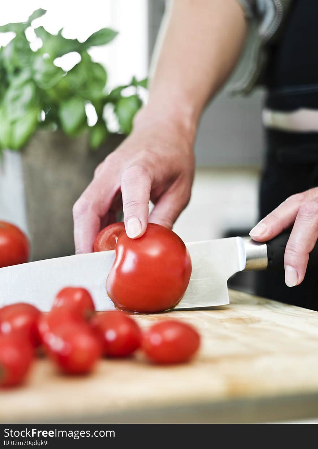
Q: depth from camera for the green basil leaf at (84, 80)
1. 34.6 inches 2. 9.1 inches 3. 17.7 inches 4. 4.6 inches
A: 1.
Q: Estimate depth: the plant pot at (56, 187).
1. 54.5 inches 2. 33.8 inches
A: 2.
Q: In the actual world, the plant pot at (56, 187) is how far from the green basil leaf at (84, 80)?
1. 4.8 inches 2. 2.7 inches 3. 1.5 inches
A: 1.
